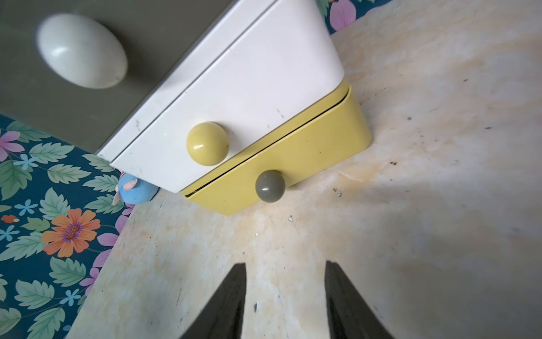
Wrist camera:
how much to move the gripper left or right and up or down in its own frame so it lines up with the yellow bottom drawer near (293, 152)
right: 11 millimeters; up: 24 millimeters
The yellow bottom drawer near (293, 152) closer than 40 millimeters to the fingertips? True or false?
false
